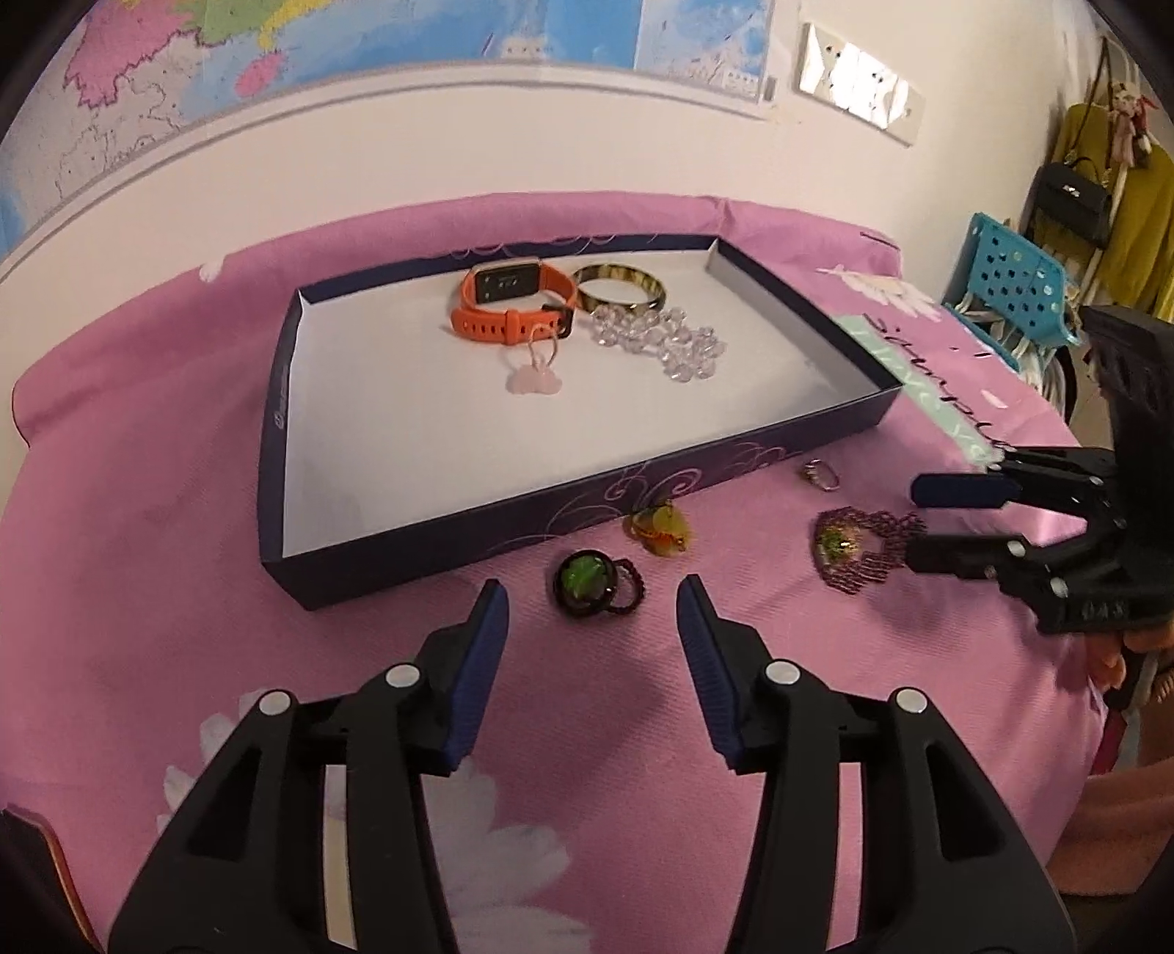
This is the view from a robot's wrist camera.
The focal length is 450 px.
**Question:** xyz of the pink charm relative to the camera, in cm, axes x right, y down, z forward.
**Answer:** (-2.7, -4.9, 21.2)

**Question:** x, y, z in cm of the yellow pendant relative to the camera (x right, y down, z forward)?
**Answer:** (2.4, 2.0, 15.5)

